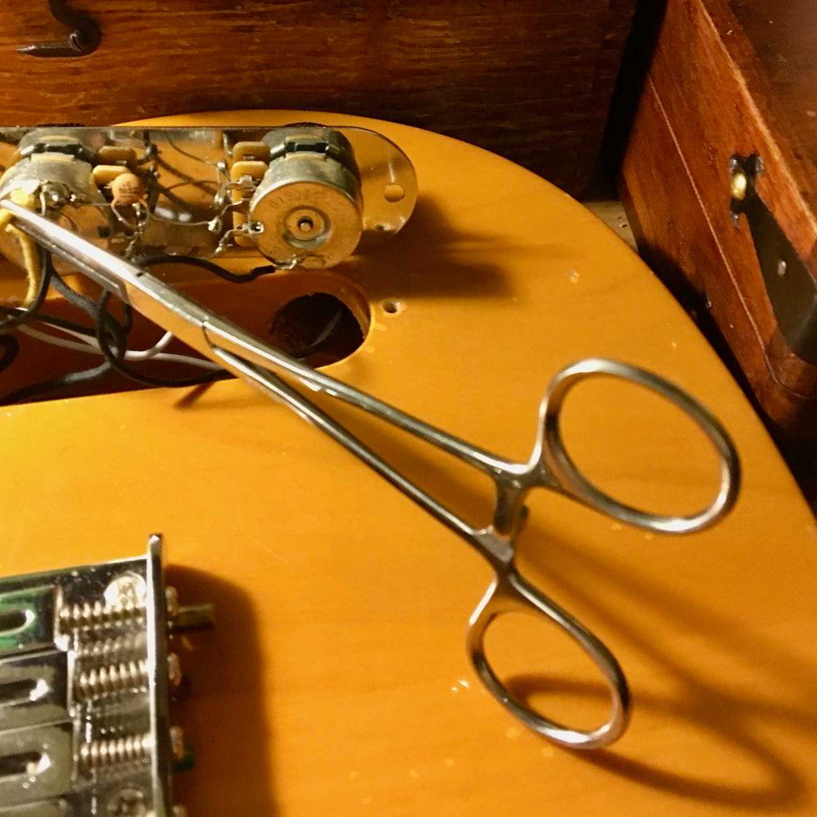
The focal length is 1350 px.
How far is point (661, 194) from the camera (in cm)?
35.3
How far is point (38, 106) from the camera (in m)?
0.342
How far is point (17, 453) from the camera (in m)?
0.277
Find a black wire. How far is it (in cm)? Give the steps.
Position in the image: (203, 265)
Edges: (136, 259), (276, 270)
Size in the image = √((276 - 136)² + (270 - 259)²) = 140 px
Actual size ≈ 3.1 cm
Depth = focal length × actual size / size in the image = 1350 × 3.1 / 140 = 29.9 cm
